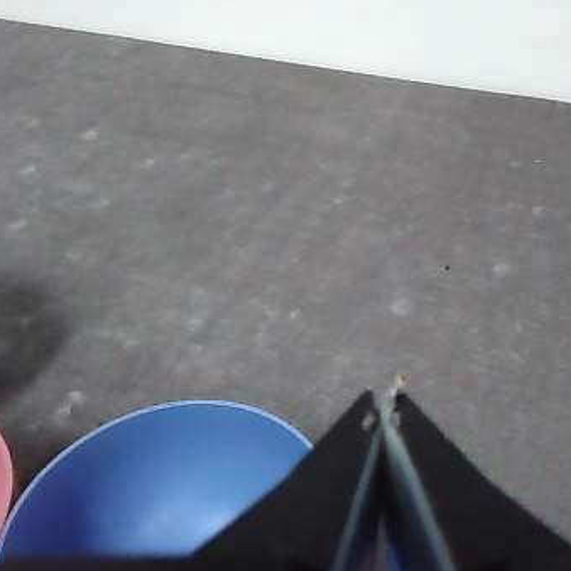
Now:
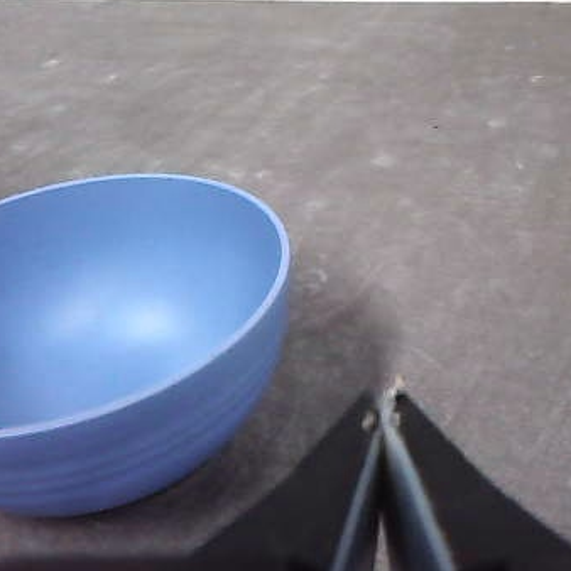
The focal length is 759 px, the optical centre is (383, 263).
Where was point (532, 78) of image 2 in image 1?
[535, 210]
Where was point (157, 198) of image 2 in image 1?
[227, 415]
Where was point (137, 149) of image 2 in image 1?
[181, 269]
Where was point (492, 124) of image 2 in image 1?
[497, 269]
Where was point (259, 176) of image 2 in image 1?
[292, 317]
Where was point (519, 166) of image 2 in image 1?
[518, 328]
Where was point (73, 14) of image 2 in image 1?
[103, 61]
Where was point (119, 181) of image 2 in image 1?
[196, 402]
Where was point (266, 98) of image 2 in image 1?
[294, 210]
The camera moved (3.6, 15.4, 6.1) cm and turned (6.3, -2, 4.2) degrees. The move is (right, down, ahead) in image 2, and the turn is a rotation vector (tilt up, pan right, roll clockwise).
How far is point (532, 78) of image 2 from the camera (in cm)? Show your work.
In image 1: (535, 210)
Lens distortion: small
Without the rotation = (535, 210) rotated by (-6.3, 2, -4.2) degrees = (561, 281)
Shift in y = 281 - 78 = 203 px
Pixels from centre = 281 - 263 = 18 px
Depth = (focal length * move down - pixels from centre * move ahead) / shift = (759 * 15.4 - 18 * 6.1) / 203 = (11688.6 - 109.8) / 203 = 11578.8 / 203 = 57.0 cm
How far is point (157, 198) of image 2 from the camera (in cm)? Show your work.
In image 1: (227, 415)
Lens distortion: small
Without the rotation = (227, 415) rotated by (-6.3, 2, -4.2) degrees = (265, 513)
Shift in y = 513 - 198 = 315 px
Pixels from centre = 513 - 263 = 250 px
Depth = (focal length * move down - pixels from centre * move ahead) / shift = (759 * 15.4 - 250 * 6.1) / 315 = (11688.6 - 1525) / 315 = 10163.6 / 315 = 32.3 cm
